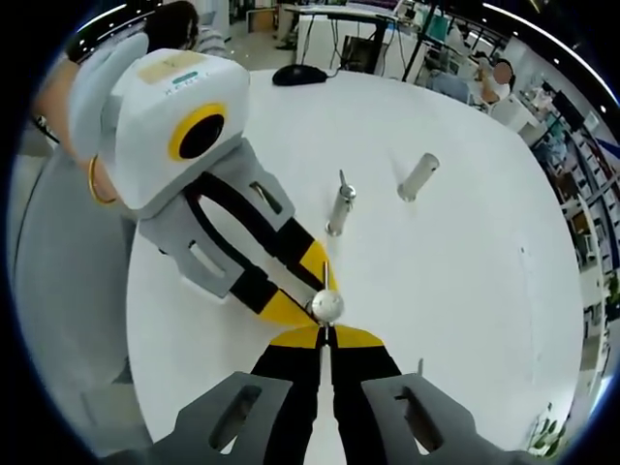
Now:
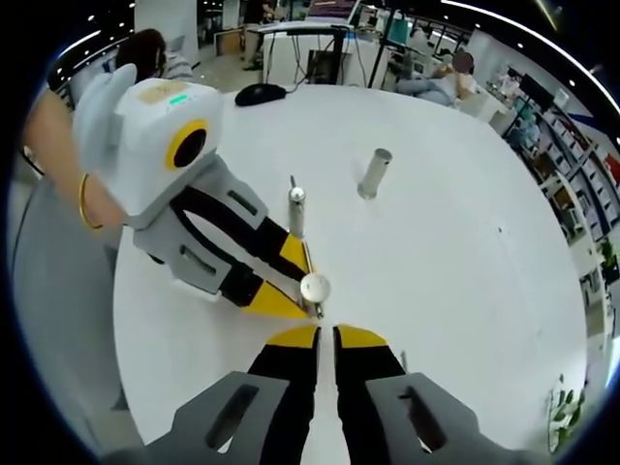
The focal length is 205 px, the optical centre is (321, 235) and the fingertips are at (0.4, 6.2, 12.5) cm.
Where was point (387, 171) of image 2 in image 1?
[431, 177]
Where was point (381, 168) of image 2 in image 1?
[426, 173]
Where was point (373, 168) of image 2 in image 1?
[418, 171]
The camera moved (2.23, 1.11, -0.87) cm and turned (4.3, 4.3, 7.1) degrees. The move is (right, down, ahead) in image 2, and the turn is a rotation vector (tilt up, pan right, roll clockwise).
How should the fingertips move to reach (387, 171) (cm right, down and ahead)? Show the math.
Same point in image 1: (431, 177)
Lens distortion: too large to triangulate
Depth by eye ~ 28.0 cm
Right of the camera ~ 9.8 cm
Down from the camera ~ -9.3 cm
From the fingertips = (right, down, depth) - fingertips = (9.8, -9.3, 28.0) - (0.4, 6.2, 12.5) = (9.4, -15.5, 15.5) cm
Between the fingers? no
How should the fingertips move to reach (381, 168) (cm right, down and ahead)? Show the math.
Same point in image 1: (426, 173)
Lens distortion: too large to triangulate
Depth by eye ~ 20.6 cm
Right of the camera ~ 6.5 cm
Down from the camera ~ -7.2 cm
From the fingertips = (right, down, depth) - fingertips = (6.5, -7.2, 20.6) - (0.4, 6.2, 12.5) = (6.1, -13.4, 8.1) cm
Between the fingers? no
